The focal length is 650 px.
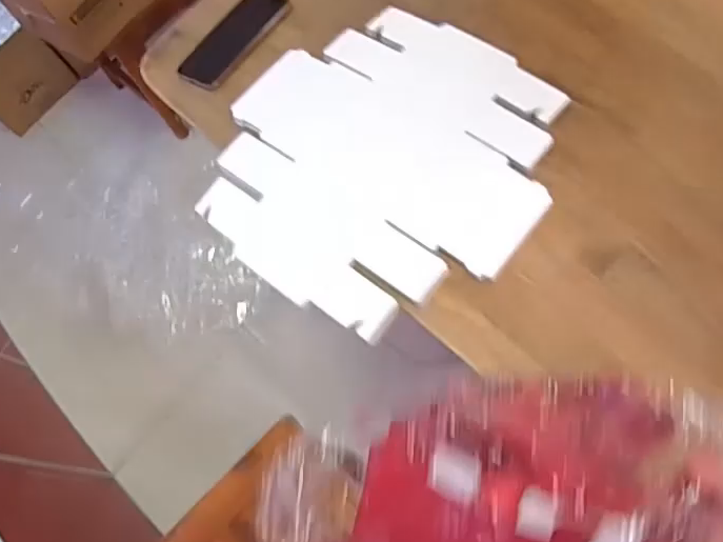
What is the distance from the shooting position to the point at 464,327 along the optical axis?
59.6cm

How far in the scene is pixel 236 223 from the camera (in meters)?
0.685

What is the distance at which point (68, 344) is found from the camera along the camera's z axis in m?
1.476

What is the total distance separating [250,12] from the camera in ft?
2.678

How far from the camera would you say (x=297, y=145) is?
2.297ft

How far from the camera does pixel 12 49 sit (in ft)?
5.747

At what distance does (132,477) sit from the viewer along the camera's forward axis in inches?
54.28
